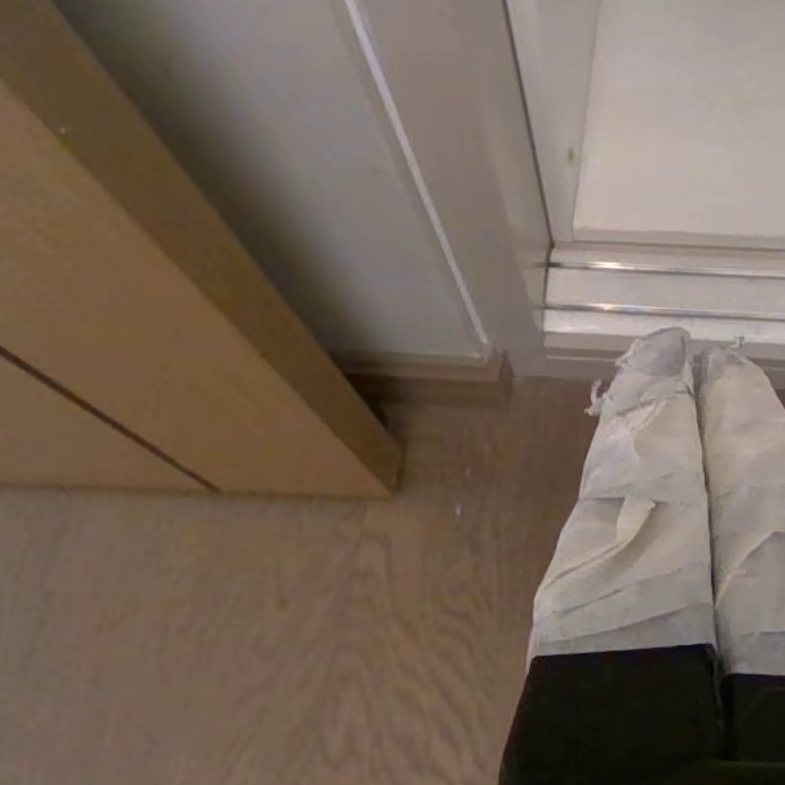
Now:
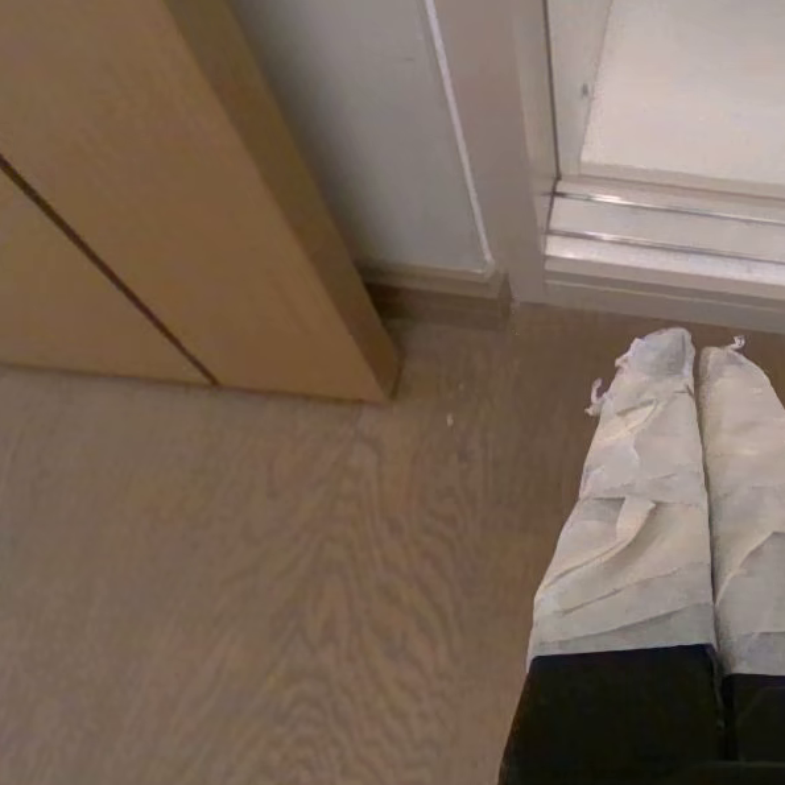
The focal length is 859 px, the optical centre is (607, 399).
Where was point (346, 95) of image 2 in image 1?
[317, 208]
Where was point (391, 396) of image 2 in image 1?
[394, 489]
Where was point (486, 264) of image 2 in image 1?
[482, 347]
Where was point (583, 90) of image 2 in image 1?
[569, 155]
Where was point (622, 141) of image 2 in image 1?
[614, 205]
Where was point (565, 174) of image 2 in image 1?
[558, 242]
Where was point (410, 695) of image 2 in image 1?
out of view
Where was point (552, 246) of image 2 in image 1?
[549, 321]
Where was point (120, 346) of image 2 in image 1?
[113, 467]
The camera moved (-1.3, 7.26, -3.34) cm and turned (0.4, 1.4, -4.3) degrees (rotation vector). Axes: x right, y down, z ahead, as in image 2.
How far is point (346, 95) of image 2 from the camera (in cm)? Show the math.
In image 1: (317, 208)
Lens distortion: small
Without the rotation = (317, 208) rotated by (-0.4, -1.4, 4.3) degrees = (309, 191)
Parallax in y = 191 - 95 = 96 px
Pixels from centre = 191 - 399 = -208 px
Depth = (focal length * move down - pixels from centre * move ahead) / parallax = (859 * 7.26 - (-208) * (-3.34)) / 96 = (6236.34 - 694.72) / 96 = 5541.62 / 96 = 57.7 cm
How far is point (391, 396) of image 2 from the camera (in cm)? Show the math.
In image 1: (394, 489)
Lens distortion: small
Without the rotation = (394, 489) rotated by (-0.4, -1.4, 4.3) degrees = (365, 479)
Parallax in y = 479 - 396 = 83 px
Pixels from centre = 479 - 399 = 80 px
Depth = (focal length * move down - pixels from centre * move ahead) / parallax = (859 * 7.26 - 80 * (-3.34)) / 83 = (6236.34 - (-267.2)) / 83 = 6503.54 / 83 = 78.4 cm
